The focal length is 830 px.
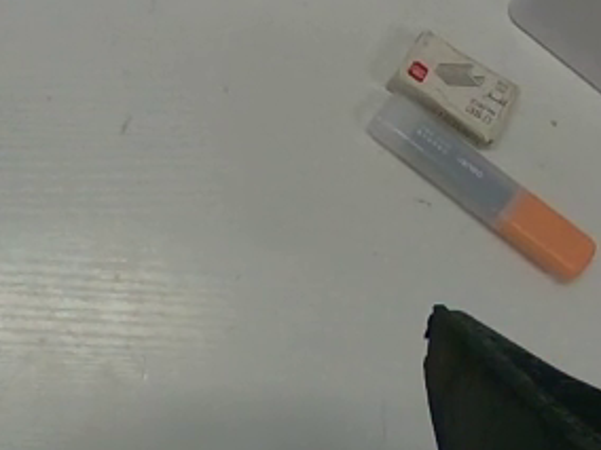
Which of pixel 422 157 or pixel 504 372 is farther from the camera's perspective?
pixel 422 157

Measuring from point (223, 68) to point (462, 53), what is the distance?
0.11 meters

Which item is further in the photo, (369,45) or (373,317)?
(369,45)

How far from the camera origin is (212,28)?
0.39 meters

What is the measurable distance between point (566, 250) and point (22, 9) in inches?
10.77

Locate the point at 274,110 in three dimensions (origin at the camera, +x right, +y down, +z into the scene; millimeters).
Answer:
(-13, -54, 391)

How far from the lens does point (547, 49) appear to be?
1.372ft

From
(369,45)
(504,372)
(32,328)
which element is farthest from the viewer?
(369,45)

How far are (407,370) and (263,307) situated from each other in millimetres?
71

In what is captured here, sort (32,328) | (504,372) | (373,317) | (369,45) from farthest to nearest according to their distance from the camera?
(369,45) > (373,317) > (32,328) > (504,372)

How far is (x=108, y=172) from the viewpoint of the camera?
37.3 cm

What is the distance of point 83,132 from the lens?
1.229 feet

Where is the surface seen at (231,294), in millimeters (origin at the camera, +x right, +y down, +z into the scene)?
(-31, 31, 372)

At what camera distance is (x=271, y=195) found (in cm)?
38.3

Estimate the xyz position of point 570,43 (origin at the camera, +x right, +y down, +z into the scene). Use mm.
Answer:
(126, -86, 402)

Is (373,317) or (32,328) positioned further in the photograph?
(373,317)

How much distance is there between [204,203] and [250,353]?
0.07 metres

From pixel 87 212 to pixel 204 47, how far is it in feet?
0.31

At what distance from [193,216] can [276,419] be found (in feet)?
0.32

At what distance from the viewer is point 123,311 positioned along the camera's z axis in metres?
0.36

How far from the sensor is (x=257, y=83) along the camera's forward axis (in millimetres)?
392

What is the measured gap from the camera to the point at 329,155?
391mm

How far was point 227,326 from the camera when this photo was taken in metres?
0.37
